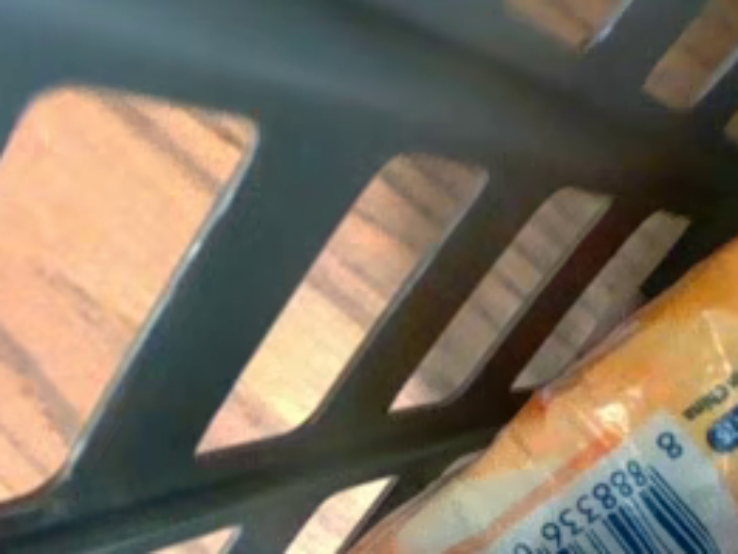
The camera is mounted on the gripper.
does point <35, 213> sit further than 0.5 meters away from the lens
Nope.
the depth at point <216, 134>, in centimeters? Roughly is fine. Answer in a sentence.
The camera sees point <216, 134> at a depth of 20 centimeters.
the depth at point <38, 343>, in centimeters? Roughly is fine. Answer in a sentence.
Point <38, 343> is at a depth of 23 centimeters.
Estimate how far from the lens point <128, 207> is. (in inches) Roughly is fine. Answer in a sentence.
The distance from the camera to point <128, 207> is 8 inches.
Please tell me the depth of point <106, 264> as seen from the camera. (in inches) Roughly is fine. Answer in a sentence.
Along the camera's viewing axis, point <106, 264> is 9 inches out.
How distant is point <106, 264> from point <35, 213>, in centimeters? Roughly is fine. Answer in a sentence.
The distance from point <35, 213> to point <106, 264> is 2 centimeters.
